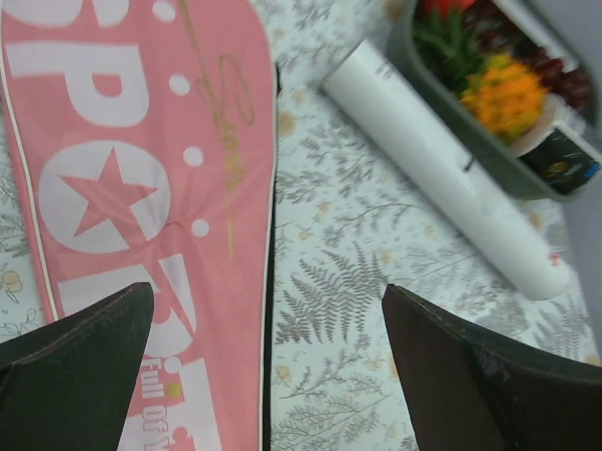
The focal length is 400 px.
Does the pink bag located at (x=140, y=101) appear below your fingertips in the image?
no
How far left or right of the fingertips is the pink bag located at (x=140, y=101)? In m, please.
left by 0.120
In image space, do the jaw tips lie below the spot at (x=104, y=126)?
yes
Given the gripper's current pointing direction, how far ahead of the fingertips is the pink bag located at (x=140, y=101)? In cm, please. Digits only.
24.8
